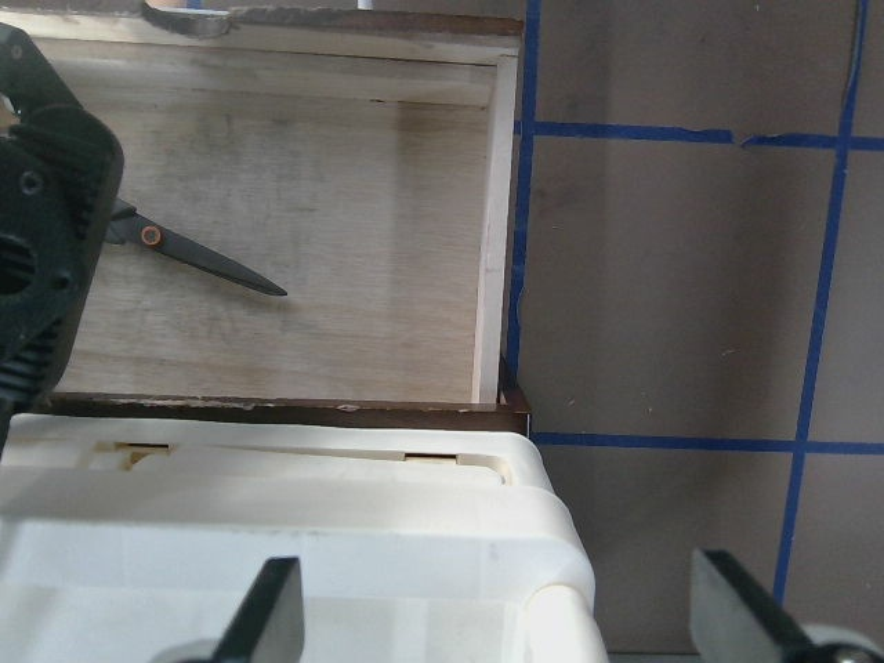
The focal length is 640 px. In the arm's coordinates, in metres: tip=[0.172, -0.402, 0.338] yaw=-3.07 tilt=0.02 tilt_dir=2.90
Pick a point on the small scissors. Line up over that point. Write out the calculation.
Small scissors: pixel (130, 227)
Where the gripper would land: (479, 488)
Gap right in the picture ≈ -0.182 m
Gap up in the picture ≈ 0.100 m
Picture right, in the arm's axes = (cos(yaw), sin(yaw)) = (cos(-3.07), sin(-3.07)) = (-0.997, -0.072)
Picture up, in the arm's axes = (-sin(yaw), cos(yaw)) = (0.072, -0.997)
Move = gap right · picture right + gap up · picture up = -0.182 · (-0.997, -0.072) + 0.100 · (0.072, -0.997) = (0.189, -0.087) m
Goal = tip + move = (0.172, -0.402) + (0.189, -0.087) = (0.361, -0.489) m
Distance to move = √(0.189² + (-0.087)²) = 0.208 m
Lined up to begin with (within 0.02 m)? 0.208 ≥ 0.02, so no
